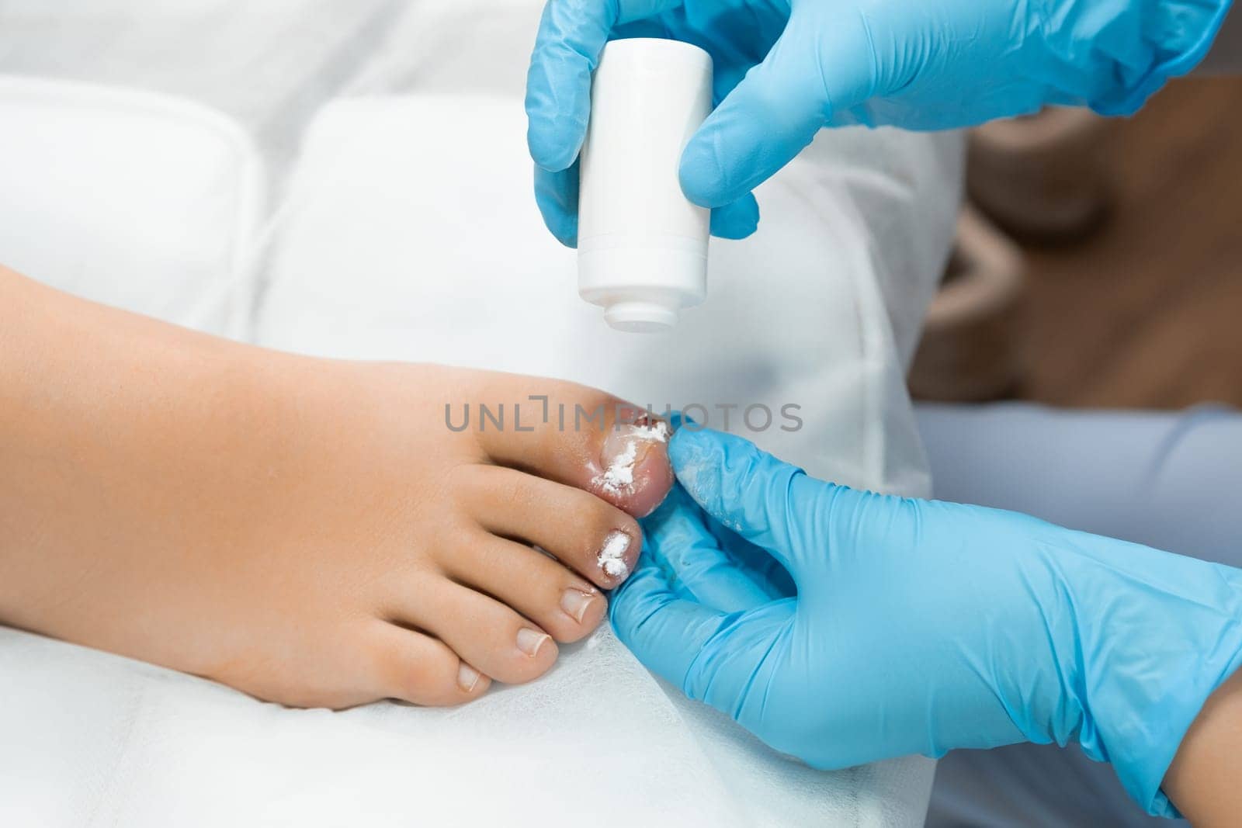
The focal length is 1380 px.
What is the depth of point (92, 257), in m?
0.52
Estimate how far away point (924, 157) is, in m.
0.58
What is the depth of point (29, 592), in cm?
46.7
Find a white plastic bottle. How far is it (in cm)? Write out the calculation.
Position in the image: (643, 184)
Edges: (635, 330), (650, 37)
Span in pixels = √((650 − 635)² + (330 − 37)²) = 293 px
Physical span ≈ 8.7 cm
Depth = focal length × physical span / span in pixels = 1380 × 8.7 / 293 = 41.0 cm
